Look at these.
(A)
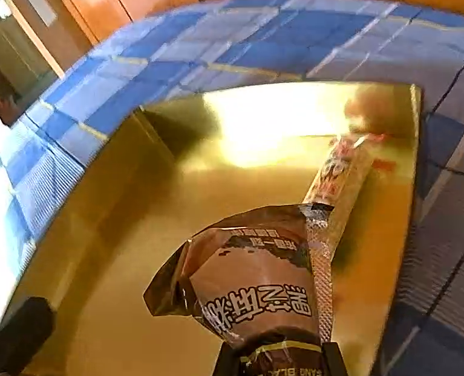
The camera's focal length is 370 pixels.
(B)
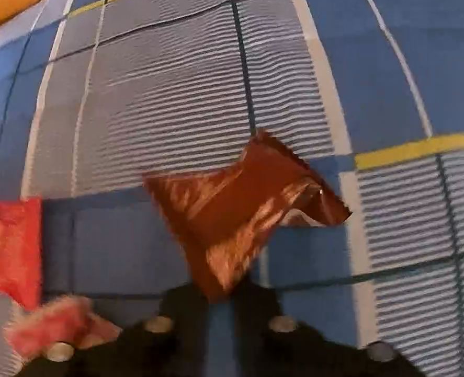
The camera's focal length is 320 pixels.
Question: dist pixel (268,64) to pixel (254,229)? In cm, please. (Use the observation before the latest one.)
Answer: 33.8 centimeters

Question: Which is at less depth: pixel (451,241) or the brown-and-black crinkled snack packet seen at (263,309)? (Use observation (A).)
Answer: the brown-and-black crinkled snack packet seen at (263,309)

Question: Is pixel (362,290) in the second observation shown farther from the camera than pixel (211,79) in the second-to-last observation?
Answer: no

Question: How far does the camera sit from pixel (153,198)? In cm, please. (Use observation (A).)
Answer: 34.5 centimeters

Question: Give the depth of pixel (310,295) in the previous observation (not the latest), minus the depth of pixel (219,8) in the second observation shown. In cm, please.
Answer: -6.0 centimeters

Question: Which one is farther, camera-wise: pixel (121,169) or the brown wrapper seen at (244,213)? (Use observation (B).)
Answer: pixel (121,169)

